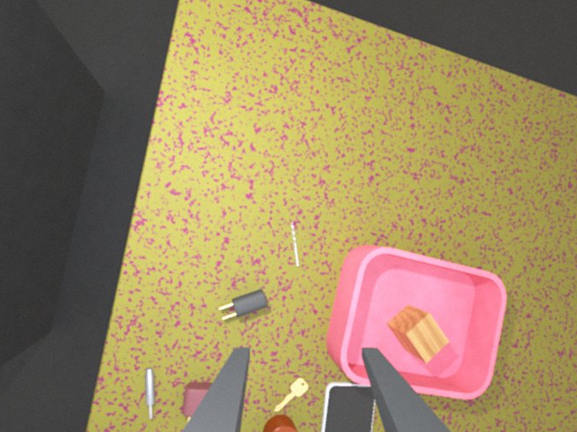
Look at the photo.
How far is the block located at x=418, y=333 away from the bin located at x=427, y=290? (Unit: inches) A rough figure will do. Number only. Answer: 3
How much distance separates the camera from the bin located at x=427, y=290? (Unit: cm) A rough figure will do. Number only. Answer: 50
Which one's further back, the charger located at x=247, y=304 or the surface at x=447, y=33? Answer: surface at x=447, y=33
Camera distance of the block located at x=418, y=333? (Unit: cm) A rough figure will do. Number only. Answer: 44
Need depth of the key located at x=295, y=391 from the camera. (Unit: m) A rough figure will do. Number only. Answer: 0.45
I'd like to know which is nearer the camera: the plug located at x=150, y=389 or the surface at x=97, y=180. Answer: plug located at x=150, y=389
